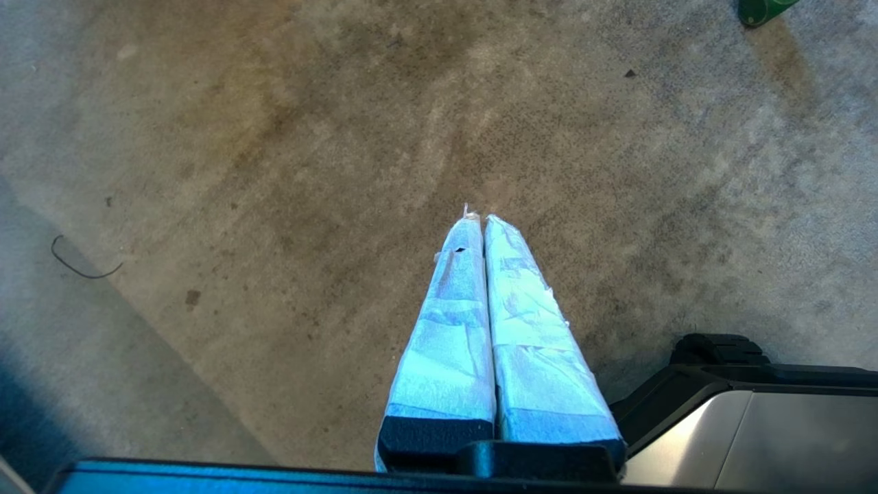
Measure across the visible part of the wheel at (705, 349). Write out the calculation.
Physical size ≈ 9.8 cm
Edge pixels: (675, 349), (761, 349)
Size in the image = 761 − 675 = 86 px
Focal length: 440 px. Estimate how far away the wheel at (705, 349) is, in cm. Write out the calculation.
Depth = focal length × physical size / size in the image = 440 × 9.8 / 86 = 50.1 cm
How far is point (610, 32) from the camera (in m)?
0.588
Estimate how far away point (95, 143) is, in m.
0.599
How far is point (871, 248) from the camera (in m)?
0.594
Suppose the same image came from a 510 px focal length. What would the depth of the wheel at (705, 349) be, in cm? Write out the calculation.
Depth = focal length × physical size / size in the image = 510 × 9.8 / 86 = 58.1 cm
